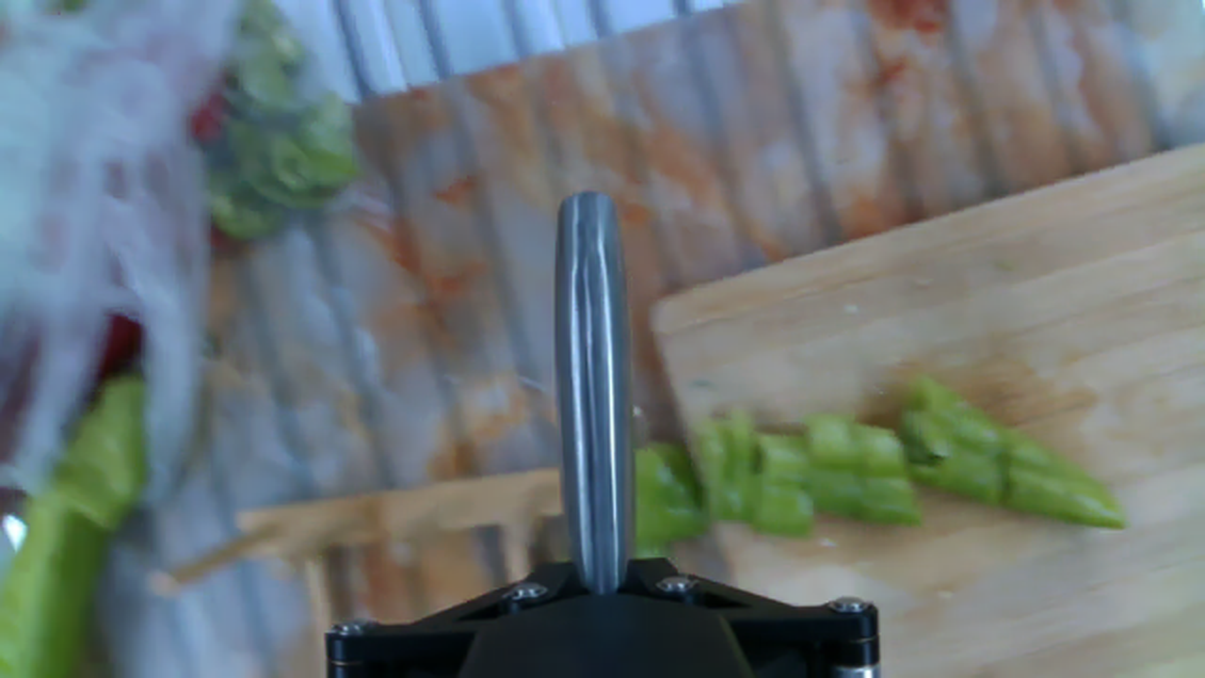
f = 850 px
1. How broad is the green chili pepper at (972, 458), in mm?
35
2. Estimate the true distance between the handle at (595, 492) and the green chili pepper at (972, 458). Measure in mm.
280
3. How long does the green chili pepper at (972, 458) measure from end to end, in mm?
92
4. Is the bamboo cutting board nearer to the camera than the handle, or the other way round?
handle
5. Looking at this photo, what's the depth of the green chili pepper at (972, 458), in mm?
374
